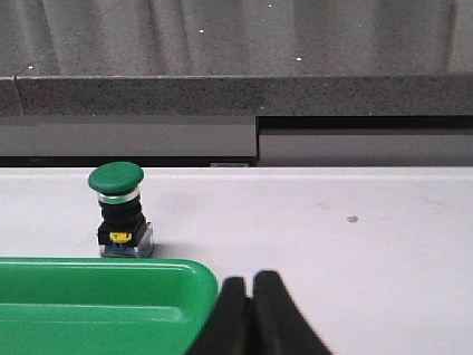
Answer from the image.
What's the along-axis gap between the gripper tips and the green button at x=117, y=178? 261 millimeters
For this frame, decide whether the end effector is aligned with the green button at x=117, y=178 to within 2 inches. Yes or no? no
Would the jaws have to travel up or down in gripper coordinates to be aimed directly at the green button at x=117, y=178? down
